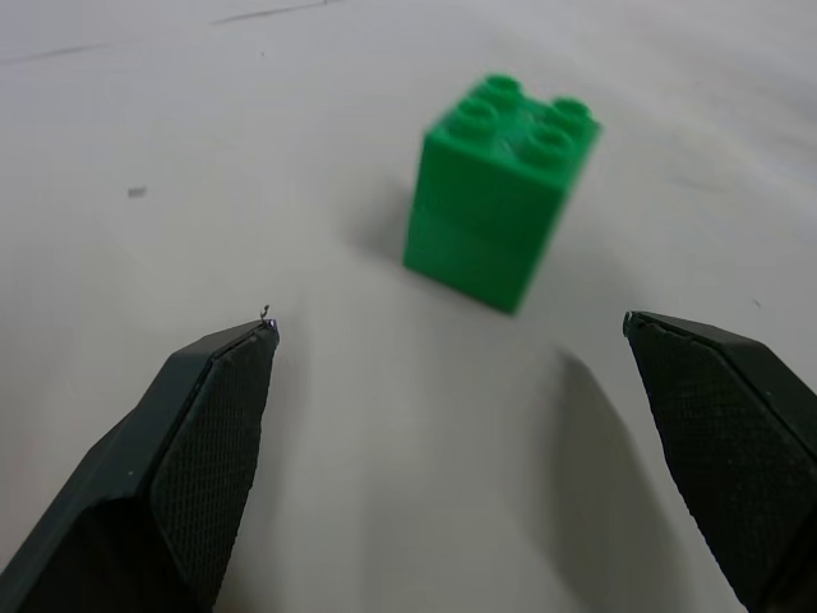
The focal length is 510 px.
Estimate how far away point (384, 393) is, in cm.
11.2
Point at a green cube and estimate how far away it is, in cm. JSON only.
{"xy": [506, 153], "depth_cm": 10.7}
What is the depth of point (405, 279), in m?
0.137
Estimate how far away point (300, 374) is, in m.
0.113
